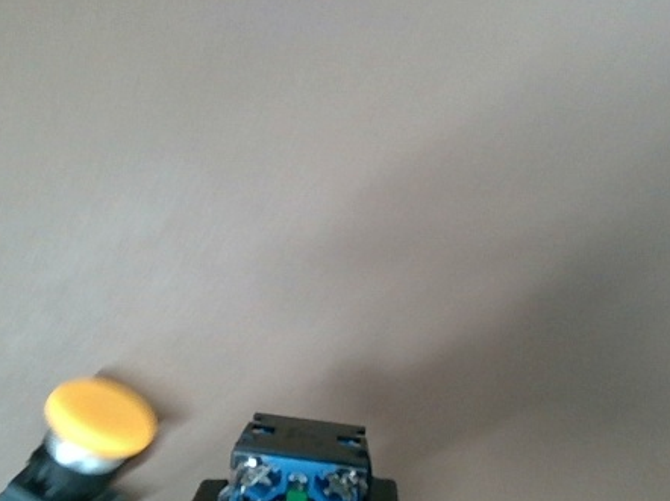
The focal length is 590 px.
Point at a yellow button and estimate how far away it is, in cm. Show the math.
Pixel: (94, 412)
Endpoints: (52, 393), (152, 440)
Apparent size = √((152 - 52)² + (440 - 393)²) = 110 px
True size ≈ 3.8 cm
Depth = focal length × true size / apparent size = 590 × 3.8 / 110 = 20.4 cm
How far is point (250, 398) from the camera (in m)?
0.230
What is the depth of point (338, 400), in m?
0.229
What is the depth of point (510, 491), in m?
0.231
